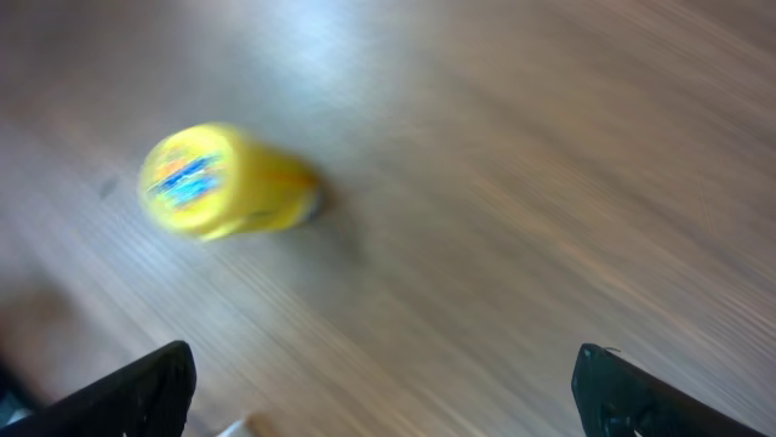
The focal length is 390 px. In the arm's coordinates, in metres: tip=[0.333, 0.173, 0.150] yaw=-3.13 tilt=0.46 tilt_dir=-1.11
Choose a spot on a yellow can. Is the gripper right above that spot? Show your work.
Yellow can: at (224, 187)
Going straight down, the gripper lands at: (438, 268)
Offset right in the picture ≈ -0.091 m
Offset up in the picture ≈ 0.046 m
Picture right, in the arm's axes = (cos(yaw), sin(yaw)) = (cos(-3.13), sin(-3.13)) = (-1.000, -0.012)
Picture up, in the arm's axes = (-sin(yaw), cos(yaw)) = (0.012, -1.000)
Move = offset right · picture right + offset up · picture up = -0.091 · (-1.000, -0.012) + 0.046 · (0.012, -1.000) = (0.092, -0.045) m
New position = tip + move = (0.333, 0.173) + (0.092, -0.045) = (0.425, 0.128) m
Distance to move = √(0.092² + (-0.045)²) = 0.102 m
Lined up (within 0.02 m)? 0.102 ≥ 0.02, so no
